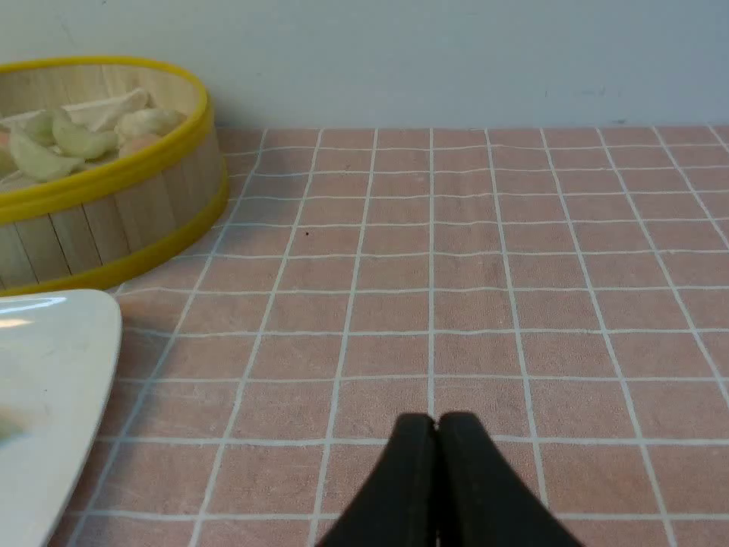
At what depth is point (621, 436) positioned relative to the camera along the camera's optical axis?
30.0cm

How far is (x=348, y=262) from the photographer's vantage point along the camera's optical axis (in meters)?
0.43

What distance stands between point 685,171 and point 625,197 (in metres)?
0.06

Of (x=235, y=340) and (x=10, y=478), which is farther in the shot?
(x=235, y=340)

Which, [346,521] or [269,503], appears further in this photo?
[269,503]

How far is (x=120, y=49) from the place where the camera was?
589mm

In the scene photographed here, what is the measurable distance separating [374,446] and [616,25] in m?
0.41

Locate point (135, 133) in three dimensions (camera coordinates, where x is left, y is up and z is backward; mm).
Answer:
(163, 100, -510)

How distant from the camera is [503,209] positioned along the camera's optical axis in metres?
0.48

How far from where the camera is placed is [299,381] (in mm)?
345

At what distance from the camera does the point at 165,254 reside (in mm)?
447

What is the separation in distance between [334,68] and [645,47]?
0.25 meters

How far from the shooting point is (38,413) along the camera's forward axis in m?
0.33

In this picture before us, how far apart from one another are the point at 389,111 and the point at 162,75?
0.18 meters

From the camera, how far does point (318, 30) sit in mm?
561

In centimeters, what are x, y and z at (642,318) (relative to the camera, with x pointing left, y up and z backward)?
(-15.2, -2.5, -36.7)

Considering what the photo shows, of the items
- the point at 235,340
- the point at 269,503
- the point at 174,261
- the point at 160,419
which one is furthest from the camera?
the point at 174,261

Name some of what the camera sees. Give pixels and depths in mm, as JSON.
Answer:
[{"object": "plate", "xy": [64, 364], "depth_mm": 360}]
